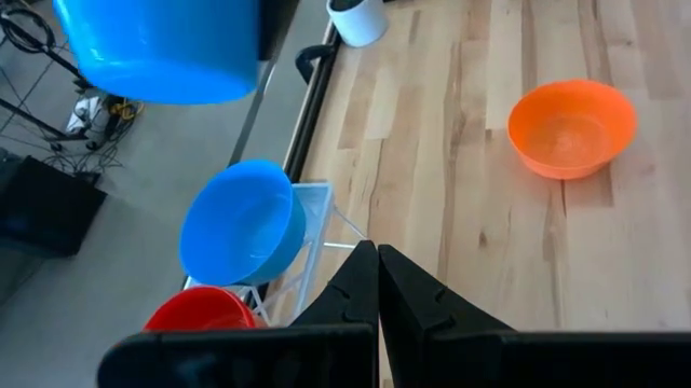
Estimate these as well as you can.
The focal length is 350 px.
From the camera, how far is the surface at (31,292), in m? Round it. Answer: It's about 2.25 m away.
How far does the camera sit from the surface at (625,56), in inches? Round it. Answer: It's 17 in away.
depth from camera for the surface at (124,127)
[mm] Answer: 2793 mm.
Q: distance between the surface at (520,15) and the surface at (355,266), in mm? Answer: approx 589 mm
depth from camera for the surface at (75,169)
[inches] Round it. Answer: About 106 in.
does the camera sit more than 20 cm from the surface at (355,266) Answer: No
